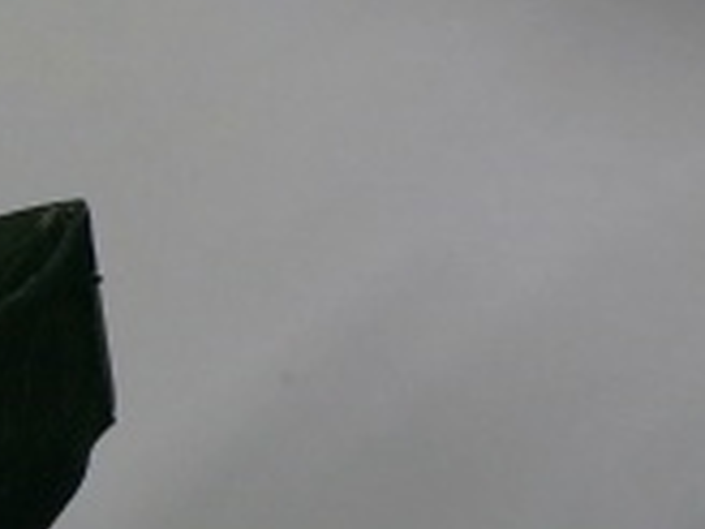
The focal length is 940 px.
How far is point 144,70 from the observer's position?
285 mm

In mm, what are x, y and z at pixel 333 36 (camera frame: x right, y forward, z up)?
(-5, 280, 68)

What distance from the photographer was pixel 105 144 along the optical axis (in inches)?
10.64

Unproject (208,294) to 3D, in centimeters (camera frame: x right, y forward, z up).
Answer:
(-3.4, 23.4, -0.7)

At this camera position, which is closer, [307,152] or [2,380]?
[2,380]

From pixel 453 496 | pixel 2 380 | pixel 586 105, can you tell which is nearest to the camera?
pixel 2 380

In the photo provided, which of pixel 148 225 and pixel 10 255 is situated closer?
pixel 10 255

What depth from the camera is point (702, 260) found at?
212 millimetres

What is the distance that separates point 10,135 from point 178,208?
0.061 meters

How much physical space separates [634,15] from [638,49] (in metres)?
0.014

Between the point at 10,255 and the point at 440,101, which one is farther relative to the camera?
the point at 440,101

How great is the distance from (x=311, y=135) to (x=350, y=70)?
0.026 m

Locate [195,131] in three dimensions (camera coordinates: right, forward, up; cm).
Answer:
(-4.2, 26.7, 3.7)

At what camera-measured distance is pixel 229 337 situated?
0.226m

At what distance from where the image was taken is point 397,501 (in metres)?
0.195

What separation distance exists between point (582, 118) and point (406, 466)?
0.106 metres

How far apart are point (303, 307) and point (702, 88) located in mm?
122

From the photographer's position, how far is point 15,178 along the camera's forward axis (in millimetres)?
268

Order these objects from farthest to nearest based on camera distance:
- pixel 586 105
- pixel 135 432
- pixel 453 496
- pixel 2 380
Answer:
pixel 586 105
pixel 135 432
pixel 453 496
pixel 2 380

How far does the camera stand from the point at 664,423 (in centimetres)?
19.2

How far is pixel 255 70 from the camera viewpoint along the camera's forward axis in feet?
0.908

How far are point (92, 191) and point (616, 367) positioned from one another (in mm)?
146

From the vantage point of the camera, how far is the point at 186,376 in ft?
0.729
